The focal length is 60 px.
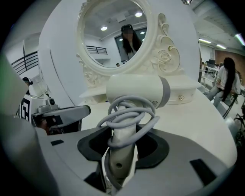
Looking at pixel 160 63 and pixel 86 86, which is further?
pixel 86 86

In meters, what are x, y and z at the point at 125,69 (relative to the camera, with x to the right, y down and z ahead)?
(0.010, -0.154, 0.297)

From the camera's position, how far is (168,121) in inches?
6.22

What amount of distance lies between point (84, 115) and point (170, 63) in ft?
1.233

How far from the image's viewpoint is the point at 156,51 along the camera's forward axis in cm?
20.1

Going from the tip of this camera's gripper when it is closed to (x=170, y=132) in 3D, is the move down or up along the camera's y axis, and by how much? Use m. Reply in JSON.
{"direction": "down", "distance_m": 0.050}

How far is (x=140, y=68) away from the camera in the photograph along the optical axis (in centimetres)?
27.7

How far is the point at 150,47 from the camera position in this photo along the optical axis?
20.1 centimetres

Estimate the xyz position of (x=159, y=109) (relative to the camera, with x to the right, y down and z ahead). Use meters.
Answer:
(0.149, 0.049, 0.211)

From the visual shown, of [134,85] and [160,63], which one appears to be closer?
[134,85]

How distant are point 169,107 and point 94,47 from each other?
3.946m

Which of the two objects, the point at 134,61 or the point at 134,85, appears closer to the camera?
the point at 134,85

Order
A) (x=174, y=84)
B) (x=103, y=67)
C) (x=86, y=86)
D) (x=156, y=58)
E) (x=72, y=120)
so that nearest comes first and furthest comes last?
(x=72, y=120), (x=174, y=84), (x=156, y=58), (x=103, y=67), (x=86, y=86)

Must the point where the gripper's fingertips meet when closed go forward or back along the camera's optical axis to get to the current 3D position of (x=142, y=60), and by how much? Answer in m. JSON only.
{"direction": "forward", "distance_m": 0.139}

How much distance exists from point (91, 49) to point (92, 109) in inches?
143.57

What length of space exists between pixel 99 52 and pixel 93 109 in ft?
12.490

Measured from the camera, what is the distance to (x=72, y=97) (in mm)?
821

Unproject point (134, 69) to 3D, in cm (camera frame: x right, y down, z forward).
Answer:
(6.0, -15.0, 28.6)

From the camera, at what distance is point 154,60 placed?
0.754 feet

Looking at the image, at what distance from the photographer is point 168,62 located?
20.3 cm

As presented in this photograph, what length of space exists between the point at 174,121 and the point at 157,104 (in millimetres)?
139

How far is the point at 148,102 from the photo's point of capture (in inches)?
3.62

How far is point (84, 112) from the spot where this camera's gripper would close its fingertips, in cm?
8.3

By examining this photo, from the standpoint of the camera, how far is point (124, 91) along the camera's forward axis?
99 millimetres

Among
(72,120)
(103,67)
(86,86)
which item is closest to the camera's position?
(72,120)

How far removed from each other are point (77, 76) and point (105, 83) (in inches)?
16.67

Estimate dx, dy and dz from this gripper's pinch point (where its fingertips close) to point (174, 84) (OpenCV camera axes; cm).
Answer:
(19.9, -10.4, 6.5)
